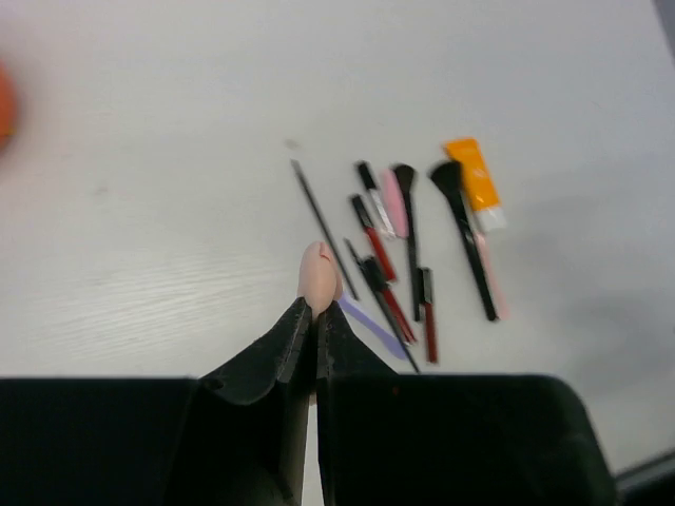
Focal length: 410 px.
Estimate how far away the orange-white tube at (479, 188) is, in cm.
48.6
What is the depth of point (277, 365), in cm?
8.6
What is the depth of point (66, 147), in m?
0.382
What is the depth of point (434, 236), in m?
0.466
